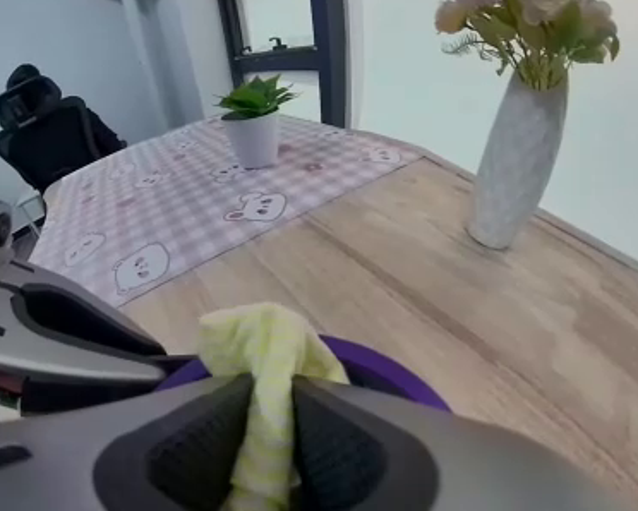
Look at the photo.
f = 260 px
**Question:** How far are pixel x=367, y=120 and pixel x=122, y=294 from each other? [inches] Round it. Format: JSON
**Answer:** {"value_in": 43}

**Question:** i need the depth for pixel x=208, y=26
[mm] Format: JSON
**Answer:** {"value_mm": 1201}

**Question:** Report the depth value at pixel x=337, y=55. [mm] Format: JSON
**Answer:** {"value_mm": 879}

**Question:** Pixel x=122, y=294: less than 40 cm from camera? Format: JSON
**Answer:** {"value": true}

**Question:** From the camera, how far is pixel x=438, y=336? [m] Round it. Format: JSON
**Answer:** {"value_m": 0.21}

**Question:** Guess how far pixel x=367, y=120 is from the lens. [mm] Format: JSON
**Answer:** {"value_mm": 1035}

